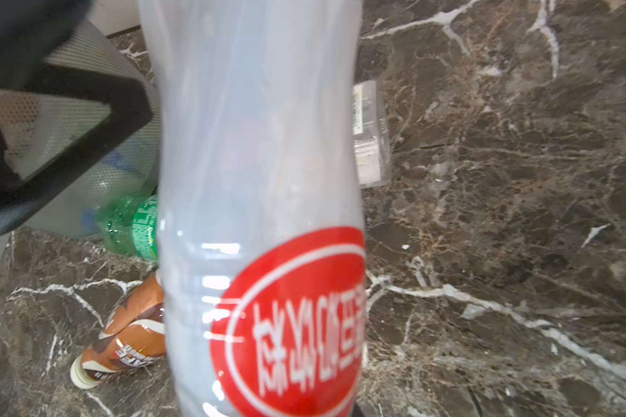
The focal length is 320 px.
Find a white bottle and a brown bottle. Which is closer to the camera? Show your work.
White bottle: pixel (249, 12), depth ≈ 5.3 cm
Brown bottle: pixel (129, 344), depth ≈ 25.3 cm
Compare the depths: 5.3 < 25.3
Answer: white bottle
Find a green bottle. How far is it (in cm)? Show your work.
Pixel: (126, 218)
Endpoints: (126, 195), (126, 255)
Apparent size = 255 − 195 = 60 px
Real size ≈ 5.5 cm
Depth = focal length × real size ÷ apparent size = 320 × 5.5 ÷ 60 = 29.3 cm
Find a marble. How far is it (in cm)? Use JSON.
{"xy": [544, 385], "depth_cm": 17.5}
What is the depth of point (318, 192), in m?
0.055
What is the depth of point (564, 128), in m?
0.206
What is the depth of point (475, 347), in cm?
19.4
